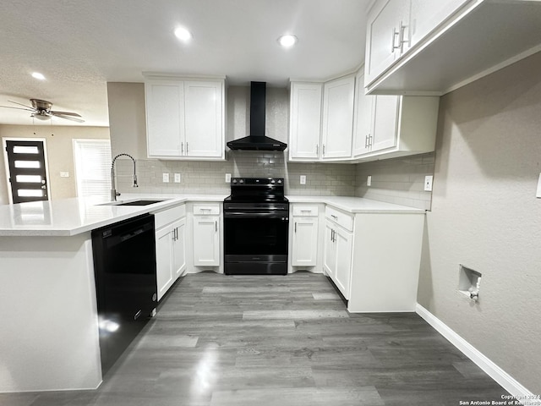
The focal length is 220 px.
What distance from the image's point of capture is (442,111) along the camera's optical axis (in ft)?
5.62

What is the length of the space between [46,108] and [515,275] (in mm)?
6070

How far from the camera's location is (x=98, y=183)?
5992 mm

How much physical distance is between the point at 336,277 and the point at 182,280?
5.55ft

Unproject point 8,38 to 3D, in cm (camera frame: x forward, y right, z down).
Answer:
(196, -229, -143)

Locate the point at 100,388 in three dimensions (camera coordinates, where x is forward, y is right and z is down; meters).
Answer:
(1.23, -0.93, 1.02)

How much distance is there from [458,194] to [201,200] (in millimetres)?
2383

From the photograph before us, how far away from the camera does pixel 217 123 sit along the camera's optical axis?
2764mm

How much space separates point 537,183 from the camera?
44.2 inches

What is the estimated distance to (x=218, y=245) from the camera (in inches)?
107

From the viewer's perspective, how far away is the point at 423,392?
4.06 ft

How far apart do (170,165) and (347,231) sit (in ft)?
8.14

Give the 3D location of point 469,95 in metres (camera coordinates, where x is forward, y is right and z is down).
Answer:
(1.49, 1.32, -0.71)

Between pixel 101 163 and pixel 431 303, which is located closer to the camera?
pixel 431 303

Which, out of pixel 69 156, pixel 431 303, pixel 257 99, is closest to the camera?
pixel 431 303

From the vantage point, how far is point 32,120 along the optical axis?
5.16 meters

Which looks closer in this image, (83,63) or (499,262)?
(499,262)

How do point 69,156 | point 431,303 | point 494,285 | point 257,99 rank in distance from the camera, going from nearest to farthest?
1. point 494,285
2. point 431,303
3. point 257,99
4. point 69,156

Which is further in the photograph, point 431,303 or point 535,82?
point 431,303

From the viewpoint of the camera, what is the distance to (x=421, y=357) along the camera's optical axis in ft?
4.85

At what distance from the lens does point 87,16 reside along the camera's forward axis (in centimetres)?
168

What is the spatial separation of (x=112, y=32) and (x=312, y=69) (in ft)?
6.18

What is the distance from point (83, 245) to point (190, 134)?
1965 millimetres
